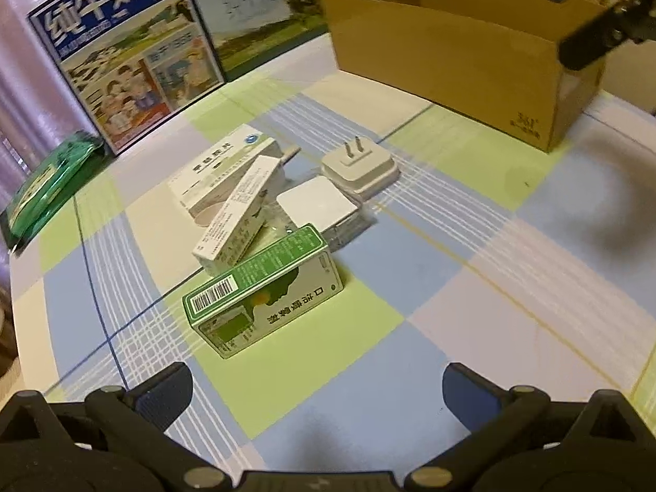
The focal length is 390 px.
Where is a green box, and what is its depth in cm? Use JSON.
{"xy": [264, 291], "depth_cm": 27.7}
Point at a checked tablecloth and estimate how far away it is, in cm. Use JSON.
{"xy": [504, 272], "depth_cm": 29.1}
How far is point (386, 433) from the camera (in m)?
0.246
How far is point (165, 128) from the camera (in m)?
0.544
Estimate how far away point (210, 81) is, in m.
0.558
